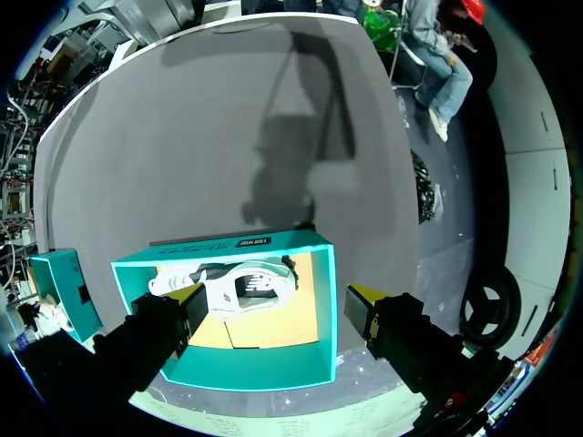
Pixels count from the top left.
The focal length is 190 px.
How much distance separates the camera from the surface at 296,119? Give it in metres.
Its depth is about 0.363 m.
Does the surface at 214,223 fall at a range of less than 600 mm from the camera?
Yes.
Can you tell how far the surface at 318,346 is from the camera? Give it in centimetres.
It's roughly 38.3 cm from the lens.
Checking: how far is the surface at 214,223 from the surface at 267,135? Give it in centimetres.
Roughly 20.8 cm.
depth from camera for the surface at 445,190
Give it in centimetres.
Close to 122.7 cm.
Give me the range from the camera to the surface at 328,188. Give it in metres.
The surface at 328,188 sits about 0.379 m away.
